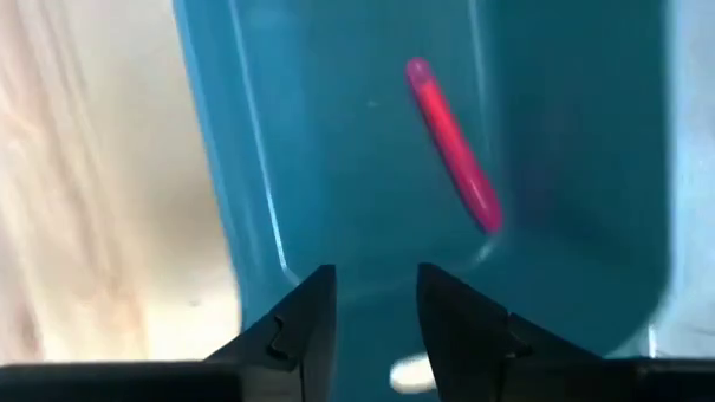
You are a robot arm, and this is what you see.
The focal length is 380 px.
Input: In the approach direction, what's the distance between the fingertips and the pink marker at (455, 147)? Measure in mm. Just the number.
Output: 85
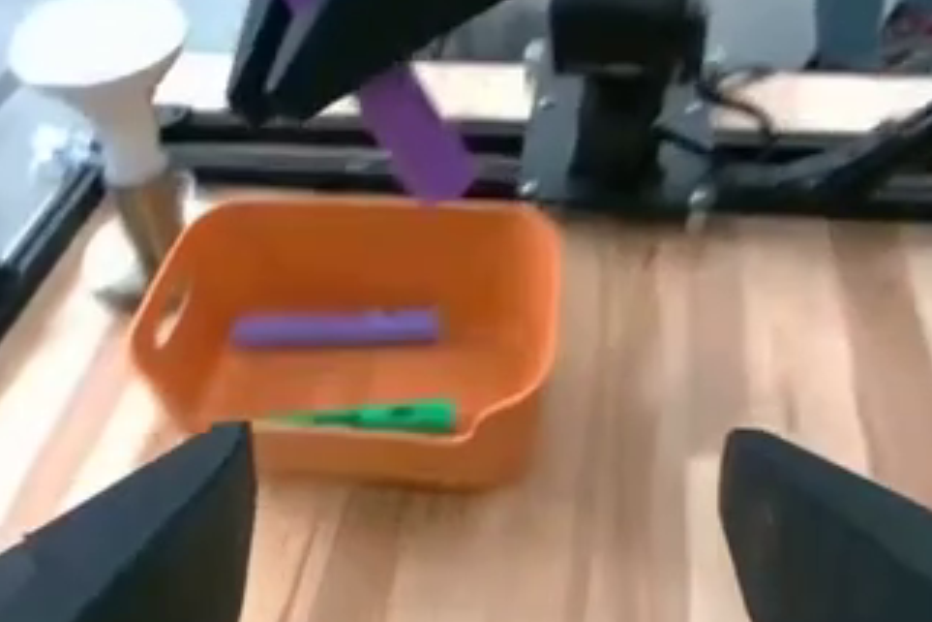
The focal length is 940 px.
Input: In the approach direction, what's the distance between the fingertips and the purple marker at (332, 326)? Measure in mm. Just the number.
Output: 411
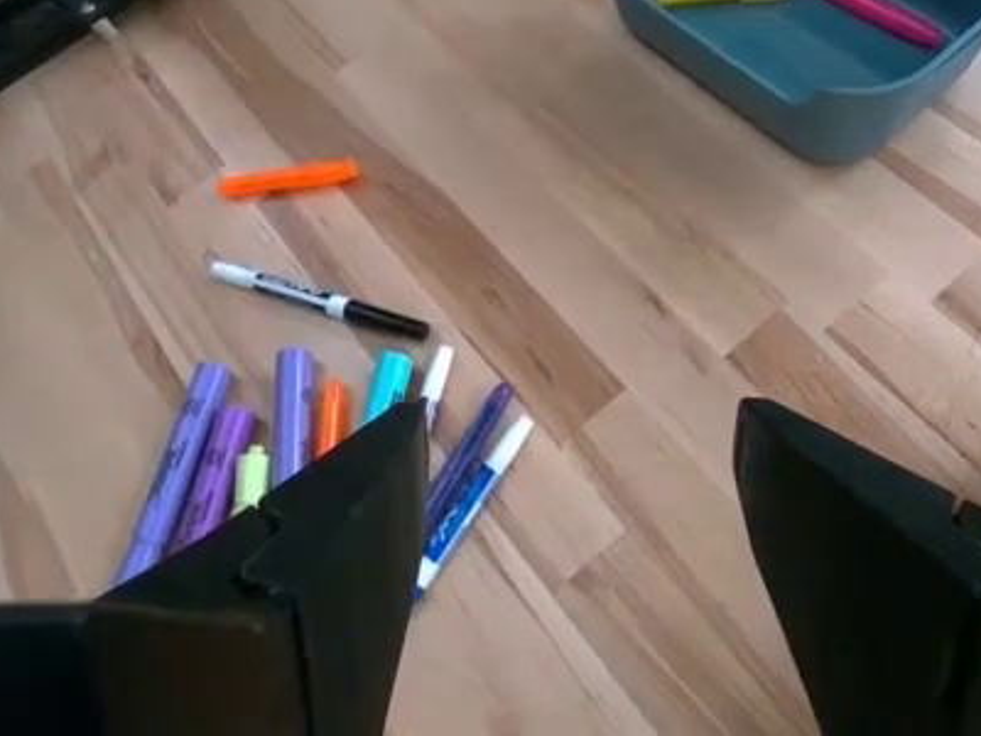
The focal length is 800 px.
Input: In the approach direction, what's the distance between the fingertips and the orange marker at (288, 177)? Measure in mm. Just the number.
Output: 366
